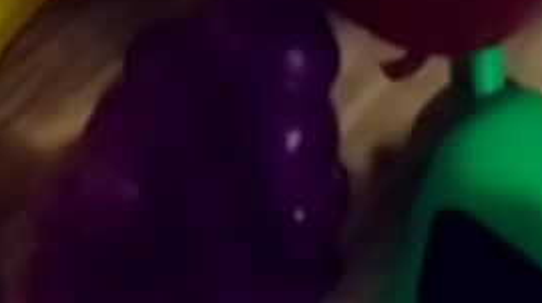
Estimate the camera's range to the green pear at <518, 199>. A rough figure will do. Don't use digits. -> fifteen centimetres
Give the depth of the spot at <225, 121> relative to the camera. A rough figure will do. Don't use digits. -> fifteen centimetres
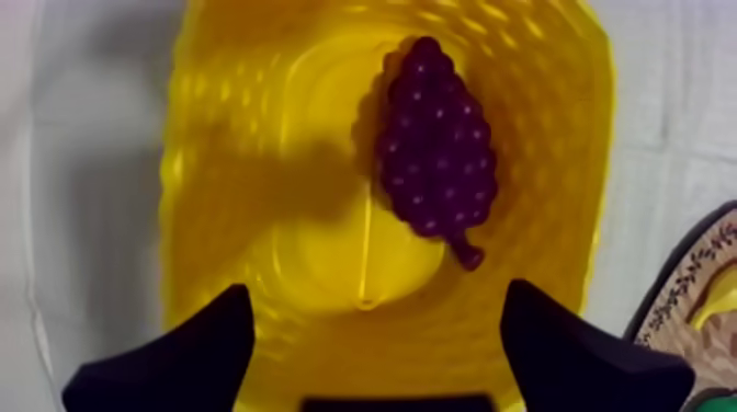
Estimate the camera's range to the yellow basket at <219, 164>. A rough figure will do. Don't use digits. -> twenty-two centimetres
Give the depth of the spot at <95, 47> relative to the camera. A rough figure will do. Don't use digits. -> twenty-six centimetres
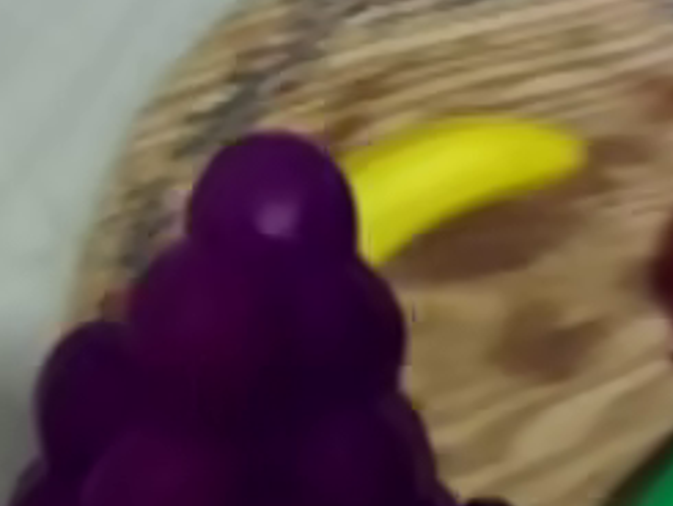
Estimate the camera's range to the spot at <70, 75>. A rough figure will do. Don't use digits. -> thirty-seven centimetres
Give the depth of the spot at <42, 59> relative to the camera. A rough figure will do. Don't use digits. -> thirty-seven centimetres
